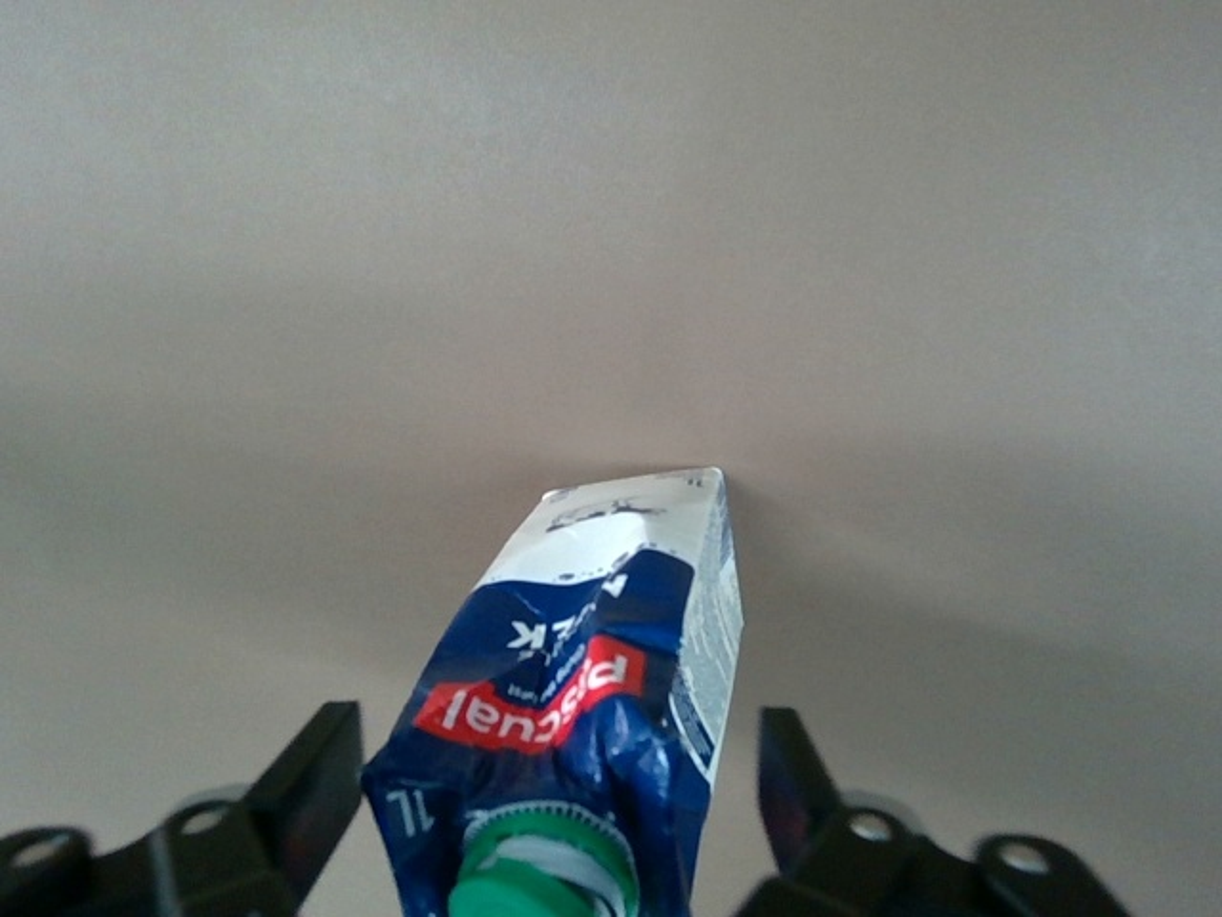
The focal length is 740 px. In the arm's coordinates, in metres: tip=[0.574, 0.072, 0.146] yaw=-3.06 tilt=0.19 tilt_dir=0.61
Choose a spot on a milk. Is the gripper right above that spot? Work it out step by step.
Milk: pixel (594, 648)
Spot straight below the gripper: (644, 531)
Error right in the image ≈ 0.008 m, after correcting for the viewing angle (in raw pixels, the point is left of the landing spot)
Error up in the image ≈ 0.023 m, after correcting for the viewing angle (in raw pixels, the point is below the landing spot)
Image right, in the arm's axes = (cos(yaw), sin(yaw)) = (cos(-3.06), sin(-3.06)) = (-0.997, -0.082)
Image up, in the arm's axes = (-sin(yaw), cos(yaw)) = (0.082, -0.997)
Move = error right × image right + error up × image up = 0.008 × (-0.997, -0.082) + 0.023 × (0.082, -0.997) = (-0.006, -0.024) m
Goal = tip + move = (0.574, 0.072) + (-0.006, -0.024) = (0.568, 0.048) m
Length of the move = √((-0.006)² + (-0.024)²) = 0.025 m
Lined up (within 0.02 m)? 0.025 ≥ 0.02, so no
